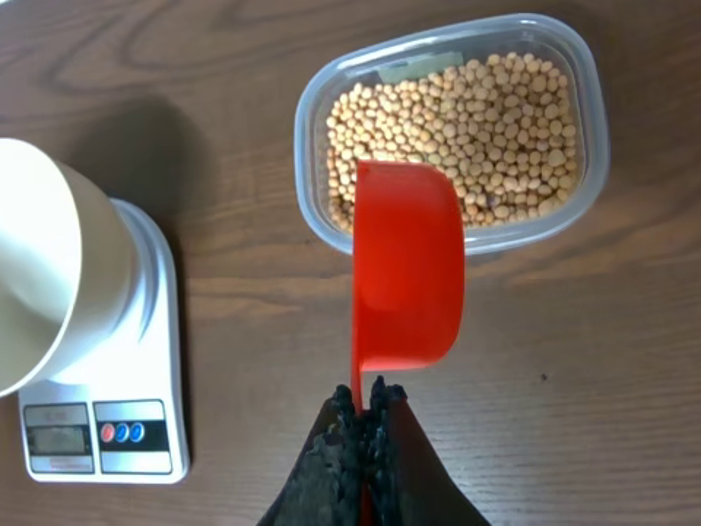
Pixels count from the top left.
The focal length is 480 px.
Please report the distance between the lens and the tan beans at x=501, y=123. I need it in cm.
Roughly 25.1 centimeters
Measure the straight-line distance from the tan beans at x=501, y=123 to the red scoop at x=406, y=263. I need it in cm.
Roughly 18.6 centimeters
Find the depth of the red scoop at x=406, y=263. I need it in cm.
Roughly 9.6 centimeters
